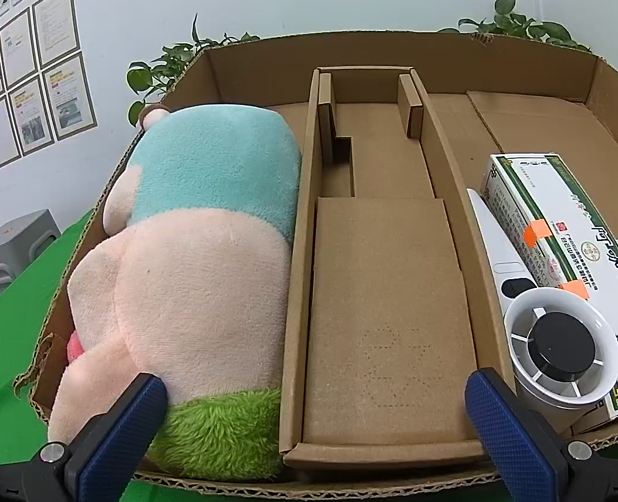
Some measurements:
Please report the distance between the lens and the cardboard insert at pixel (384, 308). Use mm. 144
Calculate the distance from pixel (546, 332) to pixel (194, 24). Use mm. 1322
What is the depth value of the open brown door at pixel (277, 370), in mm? not in frame
